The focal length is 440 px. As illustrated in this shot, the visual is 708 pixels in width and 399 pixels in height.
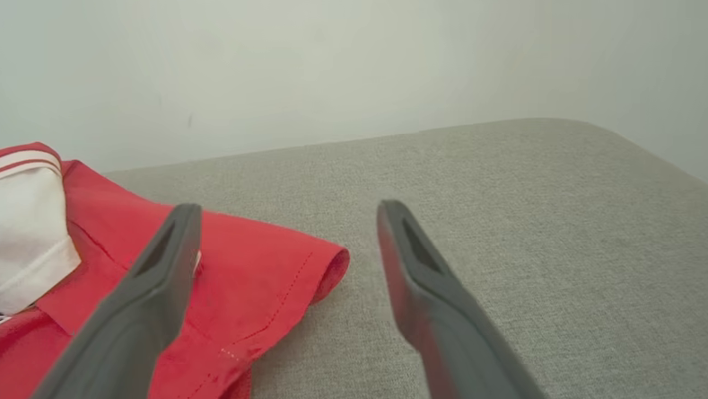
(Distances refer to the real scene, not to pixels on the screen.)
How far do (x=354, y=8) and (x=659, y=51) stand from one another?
440 millimetres

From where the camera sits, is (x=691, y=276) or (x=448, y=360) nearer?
(x=448, y=360)

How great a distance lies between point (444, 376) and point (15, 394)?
22.2 cm

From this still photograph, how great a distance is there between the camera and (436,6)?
23.18 inches

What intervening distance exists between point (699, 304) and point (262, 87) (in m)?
0.517

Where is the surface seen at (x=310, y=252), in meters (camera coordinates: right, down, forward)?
(-0.023, 0.028, 0.230)

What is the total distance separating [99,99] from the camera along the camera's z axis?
0.575 meters

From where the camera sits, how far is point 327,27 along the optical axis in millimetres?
579

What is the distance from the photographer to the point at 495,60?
63.3 centimetres

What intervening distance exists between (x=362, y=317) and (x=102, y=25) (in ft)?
1.725

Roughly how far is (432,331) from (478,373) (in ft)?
0.037

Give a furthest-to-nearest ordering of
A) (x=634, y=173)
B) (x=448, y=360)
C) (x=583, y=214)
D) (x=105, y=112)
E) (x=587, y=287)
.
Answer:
(x=105, y=112), (x=634, y=173), (x=583, y=214), (x=587, y=287), (x=448, y=360)

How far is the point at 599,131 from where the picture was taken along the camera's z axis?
0.499 meters

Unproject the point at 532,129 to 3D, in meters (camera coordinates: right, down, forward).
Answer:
(0.189, -0.074, 0.491)

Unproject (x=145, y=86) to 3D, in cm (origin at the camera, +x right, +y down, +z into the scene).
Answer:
(-28.6, -15.6, 57.7)

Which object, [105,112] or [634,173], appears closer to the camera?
[634,173]

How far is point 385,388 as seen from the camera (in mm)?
211

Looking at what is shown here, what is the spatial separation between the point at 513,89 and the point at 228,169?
1.435 feet

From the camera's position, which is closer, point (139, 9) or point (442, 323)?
point (442, 323)

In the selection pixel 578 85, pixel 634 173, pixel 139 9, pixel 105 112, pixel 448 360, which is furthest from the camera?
pixel 578 85

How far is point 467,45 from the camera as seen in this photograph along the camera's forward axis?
2.027 feet

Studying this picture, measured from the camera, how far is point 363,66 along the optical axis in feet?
2.004

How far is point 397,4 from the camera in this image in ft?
1.904
